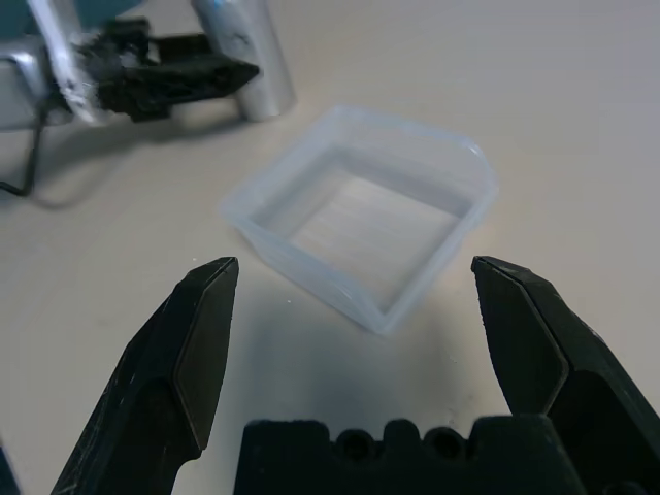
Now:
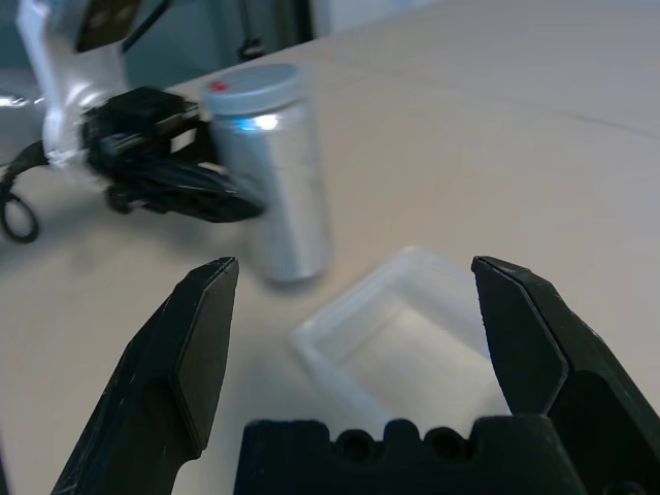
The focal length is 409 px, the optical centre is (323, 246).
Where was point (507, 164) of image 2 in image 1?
[457, 25]
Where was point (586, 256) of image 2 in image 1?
[538, 95]
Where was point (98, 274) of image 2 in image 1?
[54, 215]
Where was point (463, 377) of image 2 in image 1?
[413, 230]
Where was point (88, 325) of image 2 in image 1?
[49, 261]
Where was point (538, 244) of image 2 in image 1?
[489, 95]
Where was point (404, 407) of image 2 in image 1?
[355, 267]
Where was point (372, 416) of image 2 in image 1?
[325, 281]
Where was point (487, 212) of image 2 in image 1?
[436, 77]
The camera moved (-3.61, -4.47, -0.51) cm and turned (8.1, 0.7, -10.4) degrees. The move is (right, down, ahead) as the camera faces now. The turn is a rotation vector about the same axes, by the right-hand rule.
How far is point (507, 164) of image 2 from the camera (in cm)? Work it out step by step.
Match in image 1: (457, 25)
Lens distortion: small
Corrected for the turn = (457, 25) rotated by (-8.1, -0.7, 10.4) degrees = (474, 120)
Disparity in y = 120 - 164 = -44 px
Pixels from centre = 120 - 246 = -126 px
Depth = (focal length * move down - pixels from centre * move ahead) / disparity = (409 * (-4.47) - (-126) * (-0.51)) / (-44) = (-1828.23 - 64.26) / (-44) = -1892.49 / (-44) = 43.0 cm
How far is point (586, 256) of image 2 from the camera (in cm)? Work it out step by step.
Match in image 1: (538, 95)
Lens distortion: small
Corrected for the turn = (538, 95) rotated by (-8.1, -0.7, 10.4) degrees = (542, 197)
Disparity in y = 197 - 256 = -59 px
Pixels from centre = 197 - 246 = -49 px
Depth = (focal length * move down - pixels from centre * move ahead) / disparity = (409 * (-4.47) - (-49) * (-0.51)) / (-59) = (-1828.23 - 24.99) / (-59) = -1853.22 / (-59) = 31.4 cm
